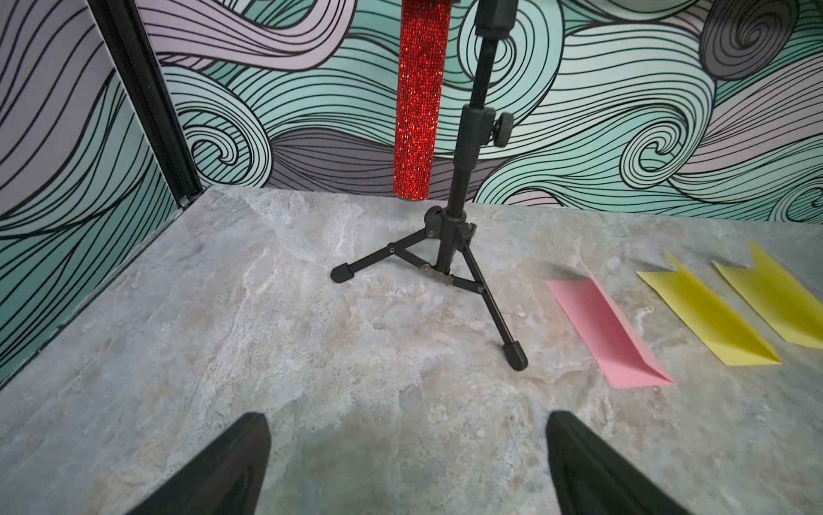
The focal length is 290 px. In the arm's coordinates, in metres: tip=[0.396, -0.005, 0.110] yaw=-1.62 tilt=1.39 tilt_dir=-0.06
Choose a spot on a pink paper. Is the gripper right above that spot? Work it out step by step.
Pink paper: at (624, 356)
Spot straight below the gripper: below the picture
Offset right in the picture ≈ 0.207 m
Offset up in the picture ≈ 0.115 m
Picture right, in the arm's axes = (cos(yaw), sin(yaw)) = (cos(-1.62), sin(-1.62)) = (-0.049, -0.999)
Picture up, in the arm's axes = (-sin(yaw), cos(yaw)) = (0.999, -0.049)
Move = offset right × picture right + offset up × picture up = 0.207 × (-0.049, -0.999) + 0.115 × (0.999, -0.049) = (0.105, -0.212) m
Goal = tip + move = (0.396, -0.005) + (0.105, -0.212) = (0.501, -0.217) m
Length of the move = √(0.105² + (-0.212)²) = 0.237 m
Lined up (within 0.02 m)? 0.237 ≥ 0.02, so no
